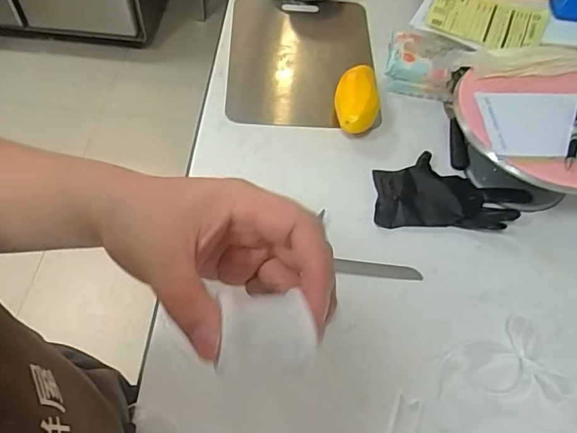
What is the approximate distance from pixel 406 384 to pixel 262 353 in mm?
486

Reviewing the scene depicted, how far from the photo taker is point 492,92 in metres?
0.766

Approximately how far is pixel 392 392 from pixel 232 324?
1.595ft

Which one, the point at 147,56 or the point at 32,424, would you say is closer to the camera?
the point at 32,424

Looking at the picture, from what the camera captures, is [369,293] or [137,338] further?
[137,338]

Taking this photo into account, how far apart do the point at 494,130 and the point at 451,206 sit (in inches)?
5.34

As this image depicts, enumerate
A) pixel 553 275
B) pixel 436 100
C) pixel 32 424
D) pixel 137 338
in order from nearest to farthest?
pixel 32 424 → pixel 553 275 → pixel 436 100 → pixel 137 338

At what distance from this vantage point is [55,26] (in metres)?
2.332

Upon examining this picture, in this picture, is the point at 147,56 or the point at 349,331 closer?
the point at 349,331

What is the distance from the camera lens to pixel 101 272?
1.553 meters

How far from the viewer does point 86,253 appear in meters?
1.548

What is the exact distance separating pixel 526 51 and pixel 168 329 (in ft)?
2.301

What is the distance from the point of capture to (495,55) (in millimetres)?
768

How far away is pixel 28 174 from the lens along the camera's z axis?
0.938 feet

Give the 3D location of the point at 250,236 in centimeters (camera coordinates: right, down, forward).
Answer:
(-2.0, 1.1, 23.7)

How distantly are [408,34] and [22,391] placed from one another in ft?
2.929

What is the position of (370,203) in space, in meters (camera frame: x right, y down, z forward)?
(0.134, -0.020, 0.777)

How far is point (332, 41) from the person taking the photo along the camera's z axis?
1026 millimetres

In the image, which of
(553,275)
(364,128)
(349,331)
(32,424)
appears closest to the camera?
(32,424)

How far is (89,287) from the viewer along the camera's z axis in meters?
1.547

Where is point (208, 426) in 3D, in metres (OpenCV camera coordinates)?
(-0.101, 0.265, 0.567)

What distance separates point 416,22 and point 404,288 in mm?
451

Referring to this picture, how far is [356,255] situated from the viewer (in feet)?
2.389
